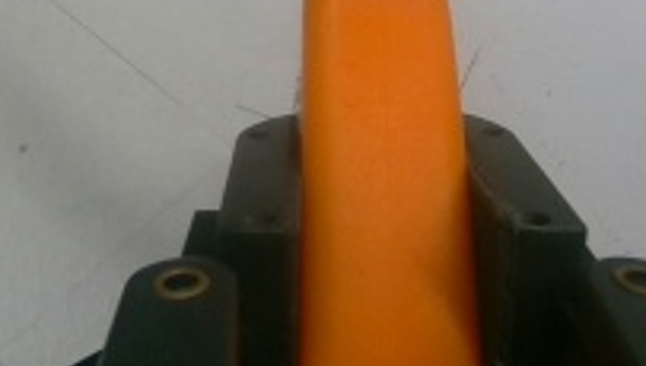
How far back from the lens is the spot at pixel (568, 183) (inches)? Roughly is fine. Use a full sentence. The spot at pixel (568, 183) lies at roughly 9 inches from the camera.
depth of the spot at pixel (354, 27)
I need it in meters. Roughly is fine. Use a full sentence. Seen from the camera, the spot at pixel (354, 27) lies at a depth of 0.10 meters.
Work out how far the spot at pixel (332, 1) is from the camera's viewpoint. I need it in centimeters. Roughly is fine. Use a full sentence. From the viewpoint of this photo, the spot at pixel (332, 1) is 11 centimeters away.
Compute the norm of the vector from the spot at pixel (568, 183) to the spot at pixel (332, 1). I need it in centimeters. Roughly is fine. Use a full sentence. Measured in 3D, the distance from the spot at pixel (568, 183) to the spot at pixel (332, 1) is 15 centimeters.
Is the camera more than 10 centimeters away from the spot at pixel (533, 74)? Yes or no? yes
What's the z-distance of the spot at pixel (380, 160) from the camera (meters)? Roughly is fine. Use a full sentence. The spot at pixel (380, 160) appears at a camera distance of 0.09 meters.
